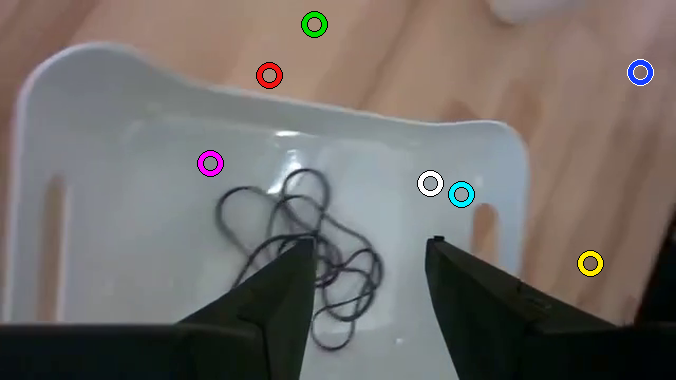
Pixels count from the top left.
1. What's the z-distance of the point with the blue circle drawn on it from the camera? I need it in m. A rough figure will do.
0.34 m
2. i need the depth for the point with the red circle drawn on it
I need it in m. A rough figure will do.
0.20 m
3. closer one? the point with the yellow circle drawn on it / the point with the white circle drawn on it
The point with the white circle drawn on it
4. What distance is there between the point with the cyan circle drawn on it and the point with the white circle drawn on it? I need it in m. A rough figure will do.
0.03 m
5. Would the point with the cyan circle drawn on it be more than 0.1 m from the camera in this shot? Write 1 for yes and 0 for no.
1
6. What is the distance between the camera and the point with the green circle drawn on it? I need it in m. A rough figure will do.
0.21 m
